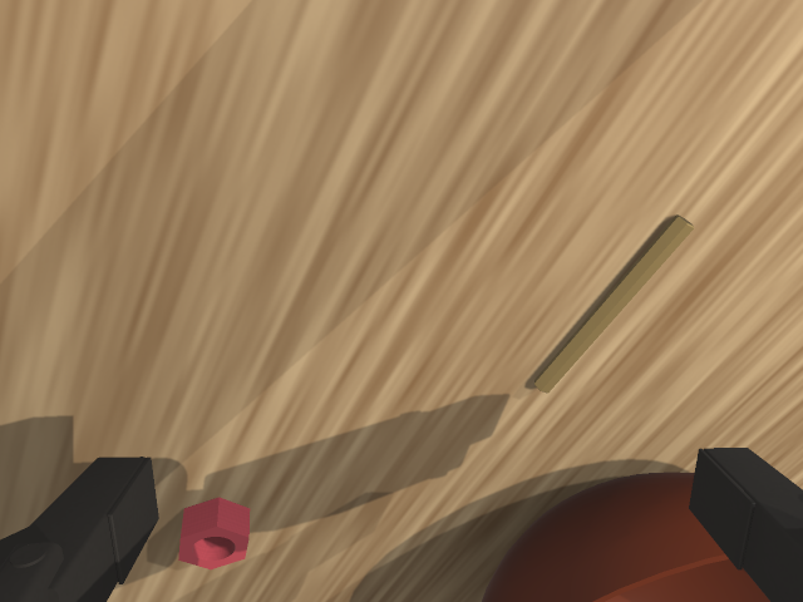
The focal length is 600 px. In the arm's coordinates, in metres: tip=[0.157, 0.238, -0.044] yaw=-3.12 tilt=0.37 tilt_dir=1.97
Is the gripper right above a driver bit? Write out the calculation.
Driver bit: at (615, 301)
Going straight down, the gripper lands at: (393, 343)
Offset right in the image ≈ 0.057 m
Offset up in the image ≈ 0.010 m
Image right, in the arm's axes = (cos(yaw), sin(yaw)) = (cos(-3.12), sin(-3.12)) = (-1.000, -0.022)
Image up, in the arm's axes = (-sin(yaw), cos(yaw)) = (0.022, -1.000)
Move = offset right · image right + offset up · image up = 0.057 · (-1.000, -0.022) + 0.010 · (0.022, -1.000) = (-0.057, -0.011) m
New position = tip + move = (0.157, 0.238) + (-0.057, -0.011) = (0.100, 0.227) m
Distance to move = √((-0.057)² + (-0.011)²) = 0.058 m
Lined up (within 0.02 m)? 0.058 ≥ 0.02, so no
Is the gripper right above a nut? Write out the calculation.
Nut: at (215, 523)
Going straight down, the gripper lands at: (393, 343)
Offset right in the image ≈ -0.053 m
Offset up in the image ≈ -0.054 m
Image right, in the arm's axes = (cos(yaw), sin(yaw)) = (cos(-3.12), sin(-3.12)) = (-1.000, -0.022)
Image up, in the arm's axes = (-sin(yaw), cos(yaw)) = (0.022, -1.000)
Move = offset right · image right + offset up · image up = -0.053 · (-1.000, -0.022) + (-0.054) · (0.022, -1.000) = (0.052, 0.055) m
New position = tip + move = (0.157, 0.238) + (0.052, 0.055) = (0.209, 0.293) m
Distance to move = √(0.052² + 0.055²) = 0.076 m
Lined up (within 0.02 m)? 0.076 ≥ 0.02, so no
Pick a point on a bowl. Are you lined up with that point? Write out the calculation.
Bowl: at (621, 549)
Going straight down, the gripper lands at: (393, 343)
Offset right in the image ≈ 0.055 m
Offset up in the image ≈ -0.045 m
Image right, in the arm's axes = (cos(yaw), sin(yaw)) = (cos(-3.12), sin(-3.12)) = (-1.000, -0.022)
Image up, in the arm's axes = (-sin(yaw), cos(yaw)) = (0.022, -1.000)
Move = offset right · image right + offset up · image up = 0.055 · (-1.000, -0.022) + (-0.045) · (0.022, -1.000) = (-0.056, 0.044) m
New position = tip + move = (0.157, 0.238) + (-0.056, 0.044) = (0.101, 0.282) m
Distance to move = √((-0.056)² + 0.044²) = 0.071 m
Lined up (within 0.02 m)? 0.071 ≥ 0.02, so no
